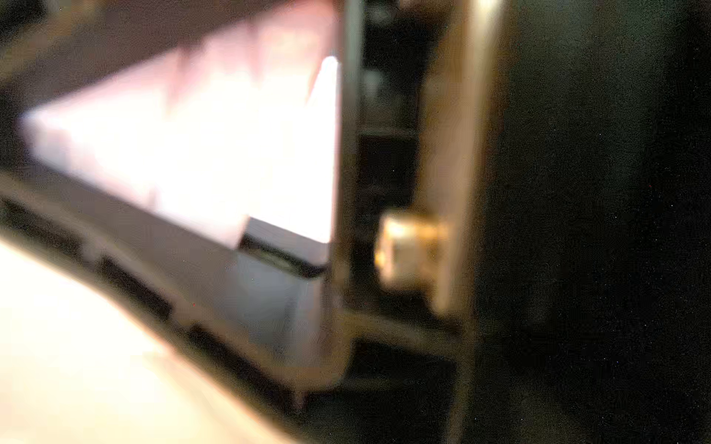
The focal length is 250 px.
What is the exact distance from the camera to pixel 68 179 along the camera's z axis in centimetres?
7.5

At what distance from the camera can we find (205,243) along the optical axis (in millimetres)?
76

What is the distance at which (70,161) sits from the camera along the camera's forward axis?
7.8cm

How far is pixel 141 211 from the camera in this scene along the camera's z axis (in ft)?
0.24
